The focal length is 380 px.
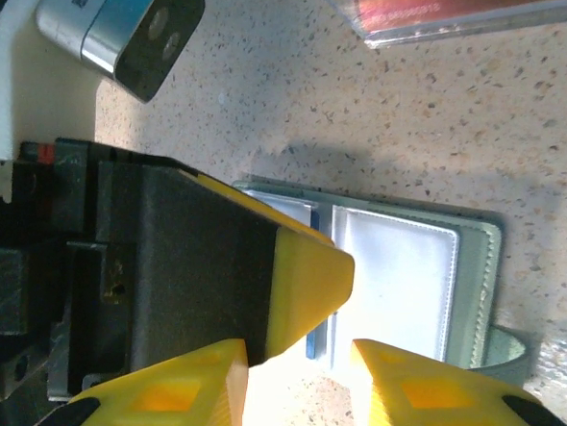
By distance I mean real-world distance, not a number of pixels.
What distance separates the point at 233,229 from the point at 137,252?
26 millimetres

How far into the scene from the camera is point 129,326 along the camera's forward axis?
97 mm

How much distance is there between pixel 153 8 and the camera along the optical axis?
0.107 metres

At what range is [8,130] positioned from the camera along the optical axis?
106 millimetres

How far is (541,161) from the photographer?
12.6 cm

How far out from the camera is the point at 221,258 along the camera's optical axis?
93 mm

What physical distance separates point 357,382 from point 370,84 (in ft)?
0.432

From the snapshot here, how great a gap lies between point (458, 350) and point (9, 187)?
15.9 centimetres

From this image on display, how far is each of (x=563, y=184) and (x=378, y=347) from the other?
9.2 cm

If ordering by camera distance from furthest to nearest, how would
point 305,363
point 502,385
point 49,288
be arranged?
point 305,363
point 49,288
point 502,385

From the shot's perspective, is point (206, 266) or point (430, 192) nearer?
point (206, 266)

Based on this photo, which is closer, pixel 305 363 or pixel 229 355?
pixel 229 355

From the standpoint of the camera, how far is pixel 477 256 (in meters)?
0.141

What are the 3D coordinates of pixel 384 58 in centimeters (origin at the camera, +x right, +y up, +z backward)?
(4.4, 6.7, -16.2)

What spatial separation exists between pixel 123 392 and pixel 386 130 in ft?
0.467

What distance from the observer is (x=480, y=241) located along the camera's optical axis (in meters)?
0.141

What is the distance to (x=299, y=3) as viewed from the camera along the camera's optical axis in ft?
0.629

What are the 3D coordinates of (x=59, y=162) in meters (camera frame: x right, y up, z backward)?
(-0.058, 0.013, -0.098)

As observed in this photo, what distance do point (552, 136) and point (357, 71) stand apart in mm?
84

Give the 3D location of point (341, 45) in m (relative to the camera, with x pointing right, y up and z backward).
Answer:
(0.027, 0.079, -0.177)

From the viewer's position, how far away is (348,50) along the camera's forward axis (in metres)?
0.175

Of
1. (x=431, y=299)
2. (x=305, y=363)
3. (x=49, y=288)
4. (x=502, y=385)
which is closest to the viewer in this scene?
(x=502, y=385)

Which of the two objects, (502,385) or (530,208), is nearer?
(502,385)
